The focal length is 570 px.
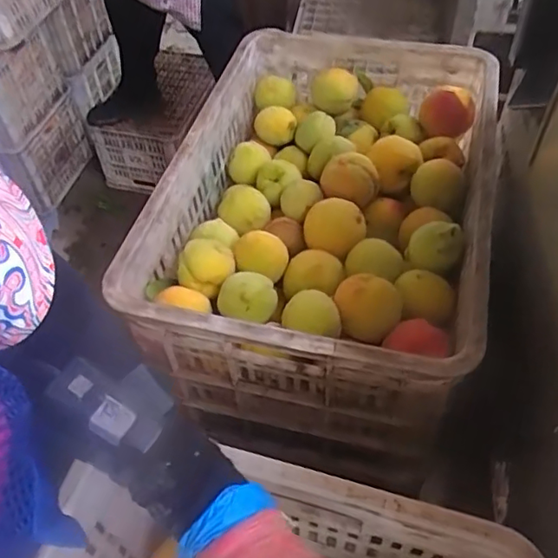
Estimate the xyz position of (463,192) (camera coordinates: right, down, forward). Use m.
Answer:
(0.216, -0.101, 0.668)

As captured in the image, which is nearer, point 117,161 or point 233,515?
point 233,515

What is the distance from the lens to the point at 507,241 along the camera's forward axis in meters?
0.67

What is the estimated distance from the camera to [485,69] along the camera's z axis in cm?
76.7

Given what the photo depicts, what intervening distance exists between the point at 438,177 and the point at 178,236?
1.059 feet

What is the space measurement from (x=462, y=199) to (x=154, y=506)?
49.4 cm

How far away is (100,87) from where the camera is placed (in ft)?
6.61

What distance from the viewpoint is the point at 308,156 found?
2.603 ft

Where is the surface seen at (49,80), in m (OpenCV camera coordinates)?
(-0.719, -0.624, 1.784)

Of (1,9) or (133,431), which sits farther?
(1,9)

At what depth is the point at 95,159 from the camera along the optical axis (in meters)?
2.15

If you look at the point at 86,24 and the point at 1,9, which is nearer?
the point at 1,9

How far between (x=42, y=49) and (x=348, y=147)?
1365mm

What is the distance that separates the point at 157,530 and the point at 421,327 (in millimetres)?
351

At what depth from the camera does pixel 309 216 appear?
68.0cm

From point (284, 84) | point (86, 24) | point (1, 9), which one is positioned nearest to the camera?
point (284, 84)

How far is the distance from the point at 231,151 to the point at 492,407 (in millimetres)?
472

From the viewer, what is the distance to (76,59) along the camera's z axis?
1877 mm

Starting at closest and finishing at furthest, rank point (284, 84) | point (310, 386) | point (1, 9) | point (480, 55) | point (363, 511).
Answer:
point (363, 511) < point (310, 386) < point (480, 55) < point (284, 84) < point (1, 9)

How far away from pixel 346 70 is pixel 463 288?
1.350 ft

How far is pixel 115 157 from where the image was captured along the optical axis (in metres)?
2.06

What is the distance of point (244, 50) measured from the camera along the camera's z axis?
2.592 ft

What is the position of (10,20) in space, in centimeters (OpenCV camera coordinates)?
(-64.2, -62.0, 136.2)
